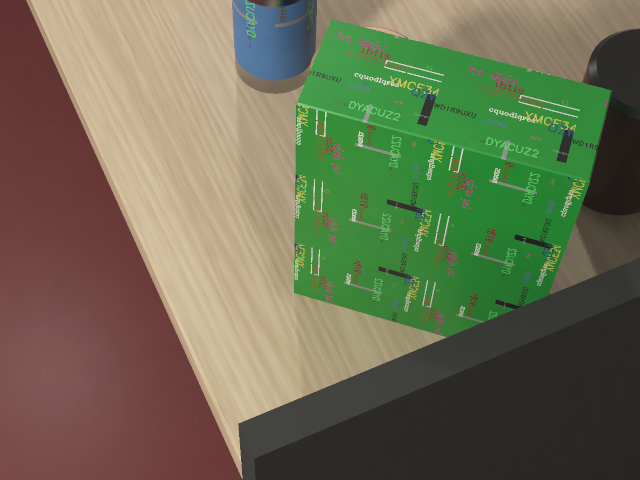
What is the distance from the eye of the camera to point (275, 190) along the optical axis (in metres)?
0.834

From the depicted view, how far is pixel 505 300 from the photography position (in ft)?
2.362

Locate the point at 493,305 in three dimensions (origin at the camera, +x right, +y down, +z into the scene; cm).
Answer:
(10.2, 3.9, 72.9)

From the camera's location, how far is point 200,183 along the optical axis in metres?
0.836

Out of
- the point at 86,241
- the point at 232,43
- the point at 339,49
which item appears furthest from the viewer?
the point at 86,241

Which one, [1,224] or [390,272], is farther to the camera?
[1,224]

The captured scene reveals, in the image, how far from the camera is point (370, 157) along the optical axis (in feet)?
2.116

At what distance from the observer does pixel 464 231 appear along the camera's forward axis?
0.674 metres

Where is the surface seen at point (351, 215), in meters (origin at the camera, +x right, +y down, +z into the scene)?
(0.018, -0.014, 0.696)

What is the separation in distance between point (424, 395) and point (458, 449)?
0.110 meters

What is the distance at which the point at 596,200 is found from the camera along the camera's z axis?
818mm

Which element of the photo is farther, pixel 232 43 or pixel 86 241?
pixel 86 241

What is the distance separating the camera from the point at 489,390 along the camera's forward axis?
0.665m

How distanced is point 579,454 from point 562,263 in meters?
0.142

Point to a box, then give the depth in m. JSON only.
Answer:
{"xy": [435, 179], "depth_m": 0.643}

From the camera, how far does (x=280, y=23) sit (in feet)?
2.678

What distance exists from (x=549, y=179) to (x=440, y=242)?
0.095 meters

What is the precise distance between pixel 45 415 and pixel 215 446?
20.7cm
